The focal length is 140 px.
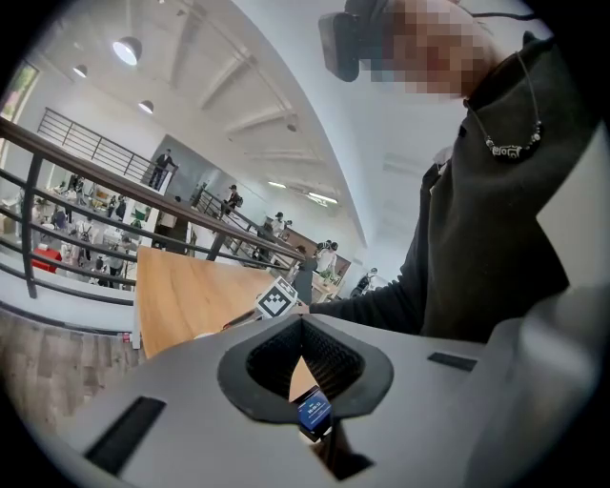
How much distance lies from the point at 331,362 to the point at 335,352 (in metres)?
0.011

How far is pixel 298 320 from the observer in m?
0.097

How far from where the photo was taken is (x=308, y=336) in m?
0.094

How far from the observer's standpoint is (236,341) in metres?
0.069

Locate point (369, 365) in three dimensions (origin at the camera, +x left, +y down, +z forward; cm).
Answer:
(-2.9, 5.2, 5.1)

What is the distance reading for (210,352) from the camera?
2.24 inches

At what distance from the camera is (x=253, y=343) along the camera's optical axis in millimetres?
68

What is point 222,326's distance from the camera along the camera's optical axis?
0.465m

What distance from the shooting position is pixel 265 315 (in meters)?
0.288

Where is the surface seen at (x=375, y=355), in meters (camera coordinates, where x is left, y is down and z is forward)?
(-0.034, 0.051, 0.056)

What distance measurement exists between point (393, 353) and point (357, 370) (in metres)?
0.019

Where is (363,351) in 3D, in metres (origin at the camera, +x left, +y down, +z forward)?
(-0.030, 0.051, 0.060)

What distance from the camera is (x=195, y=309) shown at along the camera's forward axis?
0.448 m

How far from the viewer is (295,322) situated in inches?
3.74
